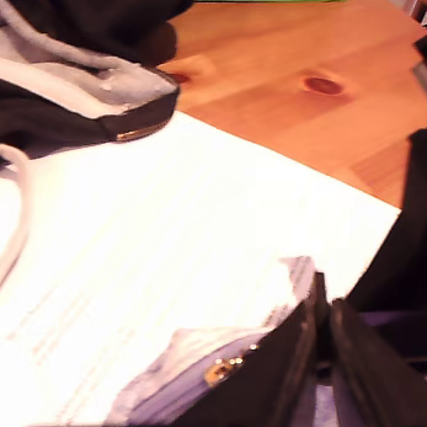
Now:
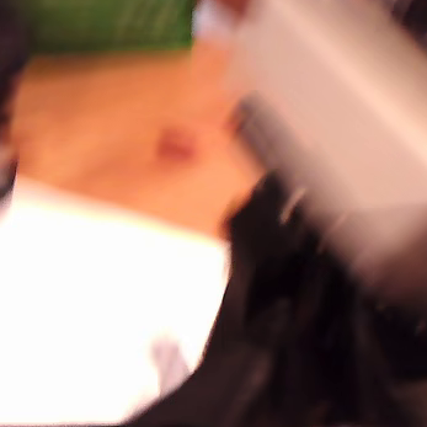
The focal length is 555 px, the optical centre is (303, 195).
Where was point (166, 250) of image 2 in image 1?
[306, 189]
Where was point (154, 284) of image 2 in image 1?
[293, 219]
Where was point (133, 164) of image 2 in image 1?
[280, 106]
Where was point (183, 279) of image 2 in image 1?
[320, 218]
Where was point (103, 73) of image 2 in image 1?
[258, 19]
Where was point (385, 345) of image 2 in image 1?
on the gripper
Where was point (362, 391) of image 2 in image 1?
on the gripper
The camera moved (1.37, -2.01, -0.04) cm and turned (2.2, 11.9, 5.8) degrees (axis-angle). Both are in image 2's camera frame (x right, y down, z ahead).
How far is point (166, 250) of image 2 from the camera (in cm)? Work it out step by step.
In image 1: (306, 189)
Lens distortion: small
Without the rotation = (306, 189) rotated by (-2.2, -11.9, -5.8) degrees = (190, 216)
Parallax in y = 216 - 250 = -34 px
Pixels from centre = 216 - 195 = 21 px
Depth = (focal length · move down - pixels from centre · move ahead) / parallax = (555 · (-2.01) - 21 · (-0.04)) / (-34) = (-1115.55 - (-0.84)) / (-34) = -1114.71 / (-34) = 32.8 cm
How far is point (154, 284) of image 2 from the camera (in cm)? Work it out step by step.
In image 1: (293, 219)
Lens distortion: small
Without the rotation = (293, 219) rotated by (-2.2, -11.9, -5.8) degrees = (179, 248)
Parallax in y = 248 - 284 = -36 px
Pixels from centre = 248 - 195 = 53 px
Depth = (focal length · move down - pixels from centre · move ahead) / parallax = (555 · (-2.01) - 53 · (-0.04)) / (-36) = (-1115.55 - (-2.12)) / (-36) = -1113.43 / (-36) = 30.9 cm
